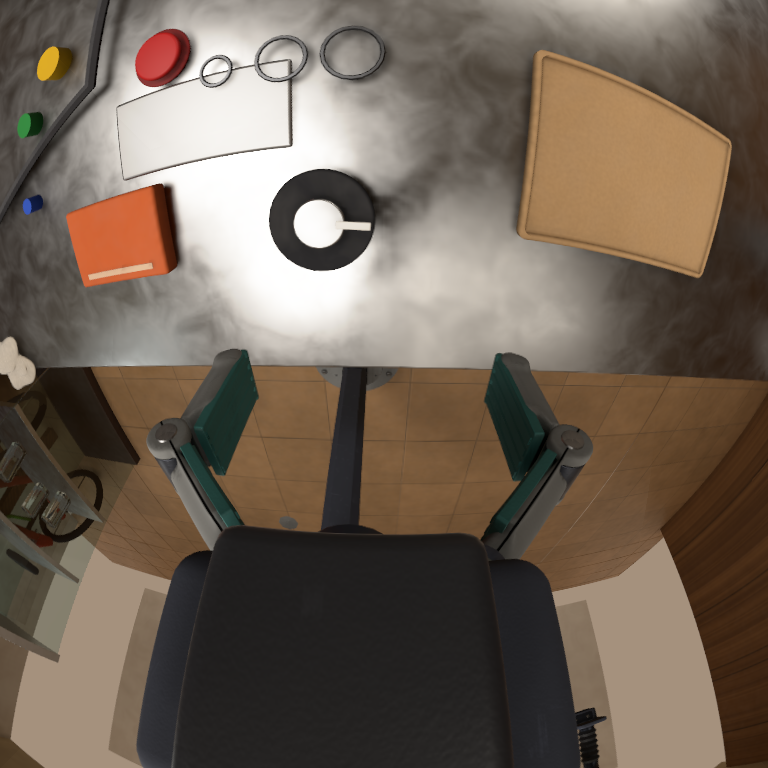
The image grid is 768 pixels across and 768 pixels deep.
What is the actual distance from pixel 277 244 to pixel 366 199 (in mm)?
103

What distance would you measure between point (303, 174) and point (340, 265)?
10.3 centimetres

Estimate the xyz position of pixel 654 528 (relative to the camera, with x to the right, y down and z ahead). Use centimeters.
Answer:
(299.9, 160.2, 278.3)

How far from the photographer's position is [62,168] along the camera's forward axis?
25.2cm

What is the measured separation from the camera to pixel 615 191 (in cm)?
29.5

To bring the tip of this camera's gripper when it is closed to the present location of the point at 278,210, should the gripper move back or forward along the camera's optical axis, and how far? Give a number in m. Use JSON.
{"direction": "forward", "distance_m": 0.170}

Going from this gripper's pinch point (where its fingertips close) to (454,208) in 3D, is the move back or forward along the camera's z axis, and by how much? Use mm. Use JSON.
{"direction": "forward", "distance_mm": 196}

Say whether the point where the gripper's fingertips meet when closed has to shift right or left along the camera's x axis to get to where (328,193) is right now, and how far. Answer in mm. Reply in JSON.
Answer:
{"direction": "left", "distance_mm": 48}

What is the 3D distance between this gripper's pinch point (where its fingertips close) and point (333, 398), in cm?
146.4

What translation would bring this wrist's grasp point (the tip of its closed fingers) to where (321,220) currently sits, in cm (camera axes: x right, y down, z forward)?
(-5.5, -15.4, 17.0)

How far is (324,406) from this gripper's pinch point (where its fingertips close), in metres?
1.504

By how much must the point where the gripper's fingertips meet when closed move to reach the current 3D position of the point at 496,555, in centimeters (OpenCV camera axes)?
(2.9, 4.0, -7.1)

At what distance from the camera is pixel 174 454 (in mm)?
85

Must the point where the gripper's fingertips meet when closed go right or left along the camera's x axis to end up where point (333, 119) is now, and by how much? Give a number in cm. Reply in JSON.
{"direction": "left", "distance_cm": 4.5}

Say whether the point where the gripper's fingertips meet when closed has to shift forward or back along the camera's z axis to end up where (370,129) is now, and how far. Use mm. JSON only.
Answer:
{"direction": "forward", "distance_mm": 144}

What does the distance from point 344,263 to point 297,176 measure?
0.104 m

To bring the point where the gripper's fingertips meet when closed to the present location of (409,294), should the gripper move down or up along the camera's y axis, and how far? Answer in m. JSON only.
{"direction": "up", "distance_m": 0.101}

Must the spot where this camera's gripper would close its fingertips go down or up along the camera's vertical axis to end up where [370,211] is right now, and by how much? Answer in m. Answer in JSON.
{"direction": "up", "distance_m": 0.165}

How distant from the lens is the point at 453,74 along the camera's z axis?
0.788 feet

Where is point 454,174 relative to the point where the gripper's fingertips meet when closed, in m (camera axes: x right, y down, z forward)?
(0.078, -0.213, 0.172)
